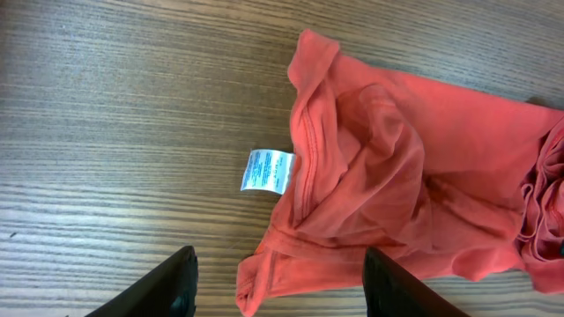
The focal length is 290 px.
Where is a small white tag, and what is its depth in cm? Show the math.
Location: (270, 162)
Edge pixels: (264, 189), (273, 149)
Size in pixels = sqrt((273 - 264)^2 + (189 - 149)^2) = 41 px
Actual size: about 3.2 cm
Distance from the camera = focal length * actual size / size in pixels = 290 * 3.2 / 41 = 22.6 cm
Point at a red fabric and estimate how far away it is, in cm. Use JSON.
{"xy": [434, 140], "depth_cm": 23.7}
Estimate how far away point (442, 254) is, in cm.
26.0
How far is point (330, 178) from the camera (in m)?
0.205
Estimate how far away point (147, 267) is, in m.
0.227
